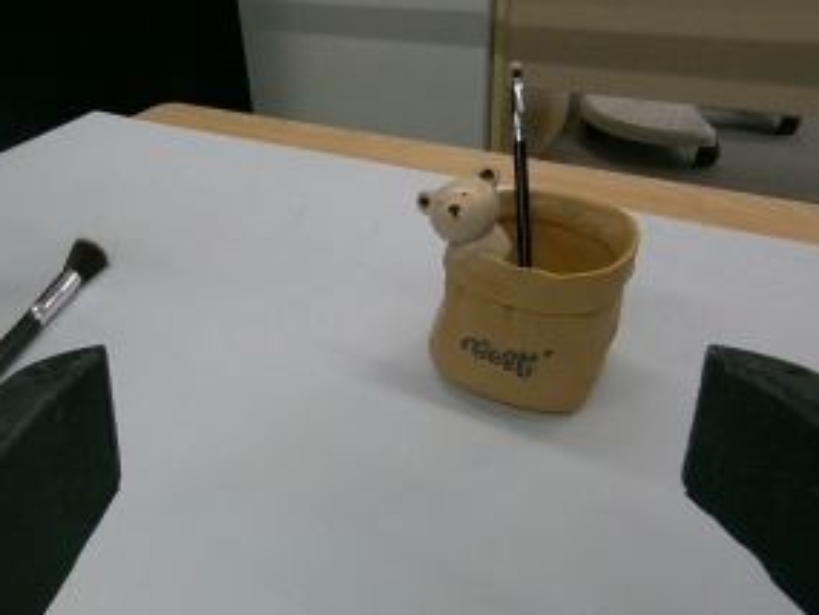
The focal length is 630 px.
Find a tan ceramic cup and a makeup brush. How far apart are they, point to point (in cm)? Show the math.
Tan ceramic cup: at (530, 320), depth ≈ 24.8 cm
Makeup brush: at (87, 260), depth ≈ 40.5 cm
Difference across the image ≈ 24.4 cm
Depth difference = 40.5 - 24.8 = 15.7 cm
Distance = √(difference across the image² + depth difference²) = √(24.4² + 15.7²) = 29.0 cm
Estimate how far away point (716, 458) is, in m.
0.09
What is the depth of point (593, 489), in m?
0.25
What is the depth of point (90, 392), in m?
0.08
